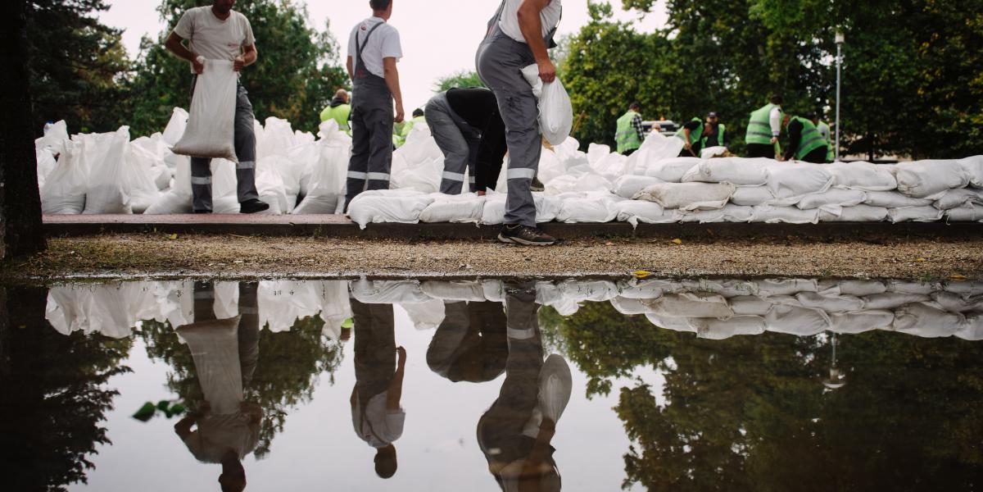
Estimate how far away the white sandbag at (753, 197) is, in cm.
598.8
